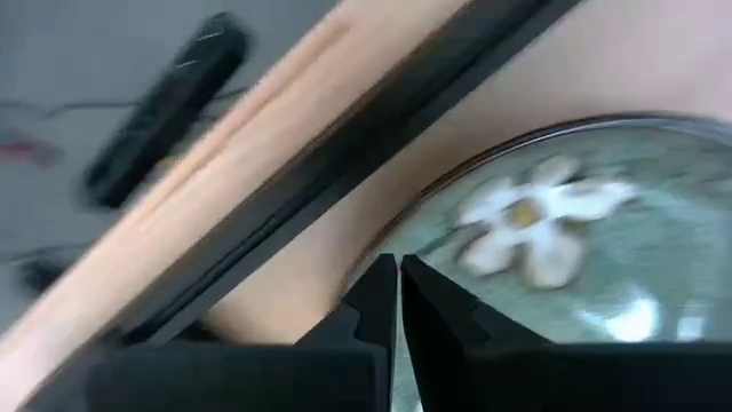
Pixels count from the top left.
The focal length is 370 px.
Query: closer to camera: the surface at column 302, row 358 or the surface at column 313, row 109?
Result: the surface at column 302, row 358
Query: Estimate depth: the surface at column 275, row 128.
Result: around 4.9 inches
Query: Compute the depth of the surface at column 148, row 238 in camera coordinates.
Result: around 5.4 inches
Query: Between the surface at column 504, row 109 and the surface at column 349, row 113, which is further from where the shot was taken?
Result: the surface at column 504, row 109
Query: Check whether the distance from the camera to the surface at column 246, row 319 exceeds 8.8 inches.
Result: no
